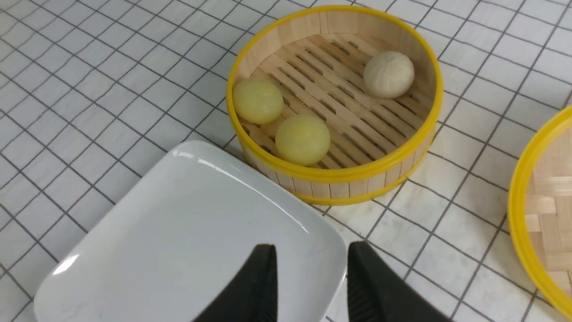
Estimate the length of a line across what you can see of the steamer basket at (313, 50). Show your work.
Real span: about 23.1 cm
Edges: (248, 42), (423, 156)
Span in the image = sqrt((423 - 248)^2 + (156 - 42)^2) = 209 px
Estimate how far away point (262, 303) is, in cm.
8.7
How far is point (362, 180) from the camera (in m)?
0.38
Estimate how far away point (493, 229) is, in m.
0.39
